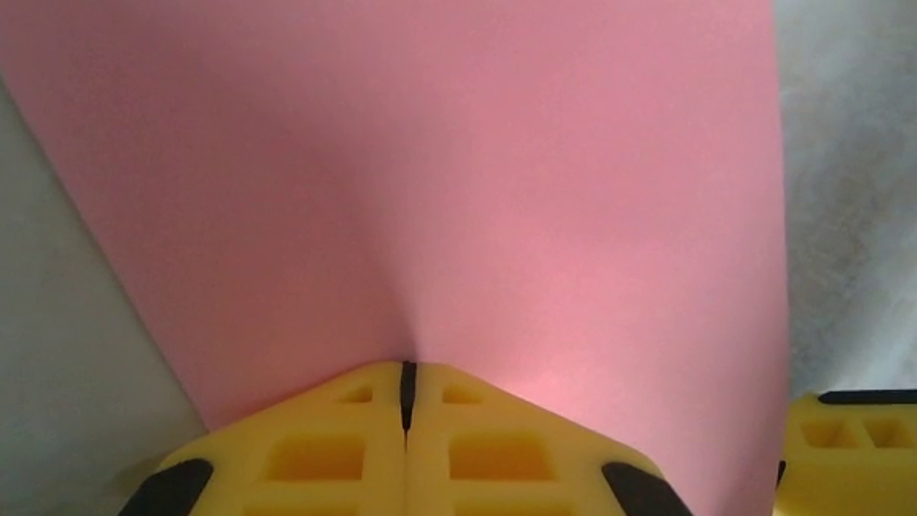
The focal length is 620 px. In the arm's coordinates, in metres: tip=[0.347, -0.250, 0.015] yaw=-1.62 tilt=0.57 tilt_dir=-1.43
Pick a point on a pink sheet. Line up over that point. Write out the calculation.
Pink sheet: pixel (412, 101)
Spot straight below the gripper: (405, 394)
Error right in the picture ~ 0.001 m
Error up in the picture ~ 0.046 m
Picture right, in the arm's axes = (cos(yaw), sin(yaw)) = (cos(-1.62), sin(-1.62)) = (-0.049, -0.999)
Picture up, in the arm's axes = (-sin(yaw), cos(yaw)) = (0.999, -0.049)
Move = error right * picture right + error up * picture up = 0.001 * (-0.049, -0.999) + 0.046 * (0.999, -0.049) = (0.046, -0.003) m
Goal = tip + move = (0.347, -0.250) + (0.046, -0.003) = (0.393, -0.253) m
Length of the move = sqrt(0.046**2 + (-0.003)**2) = 0.046 m
Lined up to begin with (within 0.02 m)? 0.046 >= 0.02, so no
